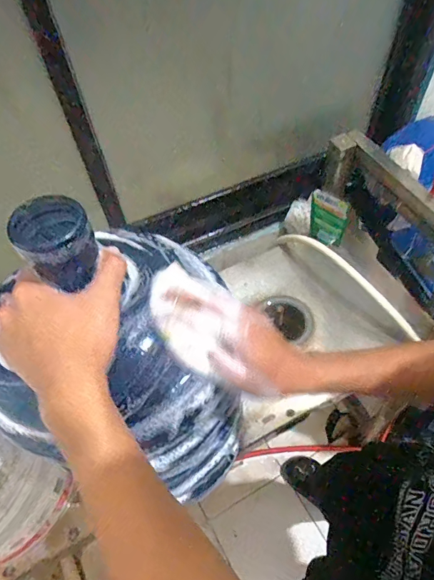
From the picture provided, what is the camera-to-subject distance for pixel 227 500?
1281mm

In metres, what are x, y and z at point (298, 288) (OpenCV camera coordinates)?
(0.179, 0.003, 0.862)

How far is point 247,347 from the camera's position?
353 mm

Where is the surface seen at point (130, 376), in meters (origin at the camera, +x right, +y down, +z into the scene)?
(-0.074, 0.077, 0.353)

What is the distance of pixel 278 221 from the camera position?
100.2 cm

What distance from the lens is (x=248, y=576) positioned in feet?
3.77

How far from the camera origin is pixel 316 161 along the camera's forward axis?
2.969ft

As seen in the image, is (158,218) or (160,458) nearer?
(160,458)

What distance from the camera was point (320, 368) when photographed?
0.37m

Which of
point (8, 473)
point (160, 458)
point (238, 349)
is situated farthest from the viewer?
point (8, 473)

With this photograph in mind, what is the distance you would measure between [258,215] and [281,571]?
3.553 feet

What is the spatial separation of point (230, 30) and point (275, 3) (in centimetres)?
12.1

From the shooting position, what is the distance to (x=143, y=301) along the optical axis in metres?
0.38

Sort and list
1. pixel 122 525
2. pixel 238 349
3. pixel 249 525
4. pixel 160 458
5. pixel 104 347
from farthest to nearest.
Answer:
pixel 249 525 → pixel 160 458 → pixel 238 349 → pixel 104 347 → pixel 122 525

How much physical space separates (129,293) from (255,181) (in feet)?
2.21

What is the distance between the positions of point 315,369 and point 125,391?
173mm

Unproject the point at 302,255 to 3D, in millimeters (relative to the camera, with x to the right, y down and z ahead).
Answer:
(197, -72, 919)

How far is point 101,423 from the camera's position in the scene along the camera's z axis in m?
0.27

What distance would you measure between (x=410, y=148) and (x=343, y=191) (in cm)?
15.5

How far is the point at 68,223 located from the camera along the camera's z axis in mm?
318

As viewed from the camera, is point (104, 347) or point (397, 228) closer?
point (104, 347)

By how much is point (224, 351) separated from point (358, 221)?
2.079 feet

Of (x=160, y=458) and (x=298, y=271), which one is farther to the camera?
(x=298, y=271)
